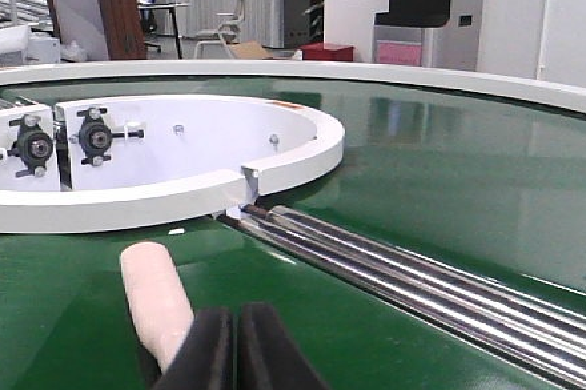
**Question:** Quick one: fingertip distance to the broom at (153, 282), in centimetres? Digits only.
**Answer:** 33.7

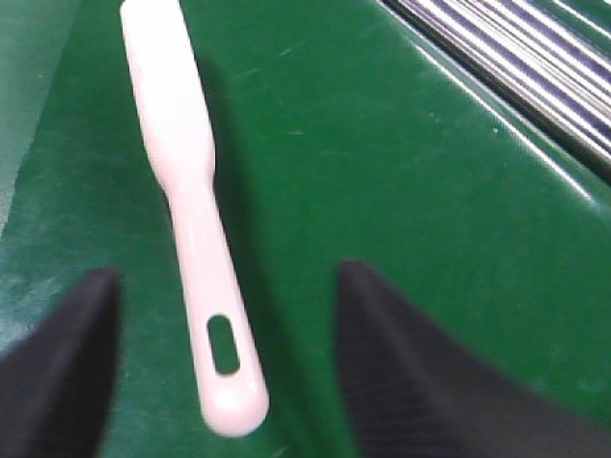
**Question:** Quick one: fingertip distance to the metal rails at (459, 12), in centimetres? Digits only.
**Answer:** 42.3

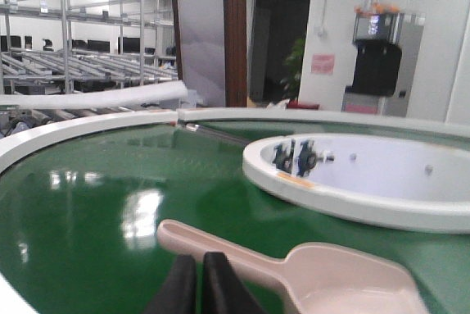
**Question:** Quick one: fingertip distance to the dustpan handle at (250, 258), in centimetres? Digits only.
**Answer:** 26.4

